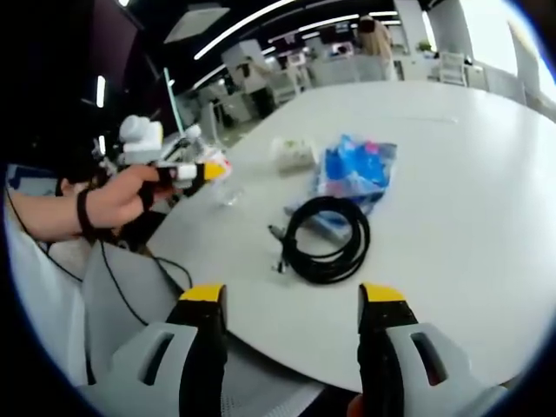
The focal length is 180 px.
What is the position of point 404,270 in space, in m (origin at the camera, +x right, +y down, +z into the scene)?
(0.130, 0.074, 0.164)

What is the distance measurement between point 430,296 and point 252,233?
26.7cm

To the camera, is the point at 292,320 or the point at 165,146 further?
the point at 165,146

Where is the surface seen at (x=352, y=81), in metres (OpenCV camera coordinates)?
(0.975, -1.835, 2.183)

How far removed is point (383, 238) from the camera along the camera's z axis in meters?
0.20

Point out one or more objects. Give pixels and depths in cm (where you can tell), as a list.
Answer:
- counter [486,174]
- black cable coil [328,236]
- blue packet [357,166]: 27.9 cm

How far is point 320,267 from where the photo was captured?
0.19m

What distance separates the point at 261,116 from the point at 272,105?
1.332 feet

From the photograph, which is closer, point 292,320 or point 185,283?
point 292,320

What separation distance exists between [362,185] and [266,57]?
161.91 inches

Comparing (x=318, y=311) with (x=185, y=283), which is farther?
(x=185, y=283)

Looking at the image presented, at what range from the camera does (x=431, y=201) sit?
206mm

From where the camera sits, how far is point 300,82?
2.61m

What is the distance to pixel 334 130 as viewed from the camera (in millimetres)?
452

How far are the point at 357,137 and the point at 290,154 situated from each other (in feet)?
0.58

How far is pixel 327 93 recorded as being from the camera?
2.622ft

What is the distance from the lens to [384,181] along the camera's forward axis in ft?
0.81

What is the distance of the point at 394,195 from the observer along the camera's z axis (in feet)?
0.79
